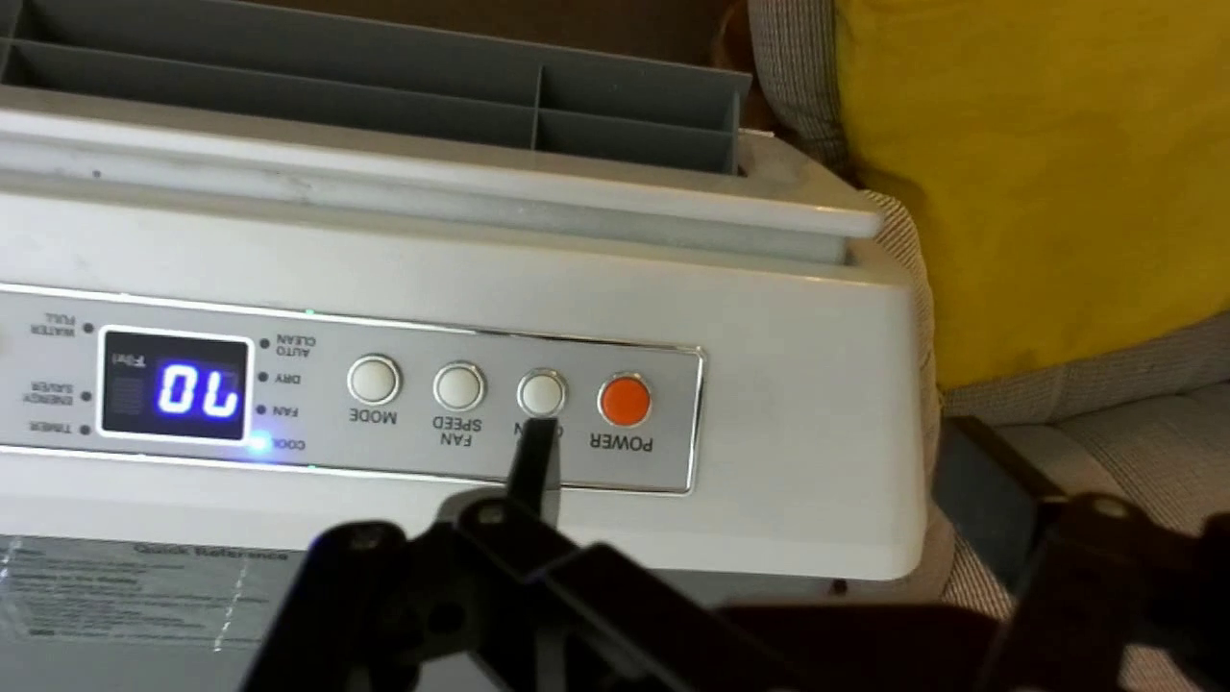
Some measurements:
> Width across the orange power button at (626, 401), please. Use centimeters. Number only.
1.6
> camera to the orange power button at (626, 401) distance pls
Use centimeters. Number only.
22.7
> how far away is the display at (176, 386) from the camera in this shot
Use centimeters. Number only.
21.1
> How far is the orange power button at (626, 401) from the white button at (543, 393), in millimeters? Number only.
27
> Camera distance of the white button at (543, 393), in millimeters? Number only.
224
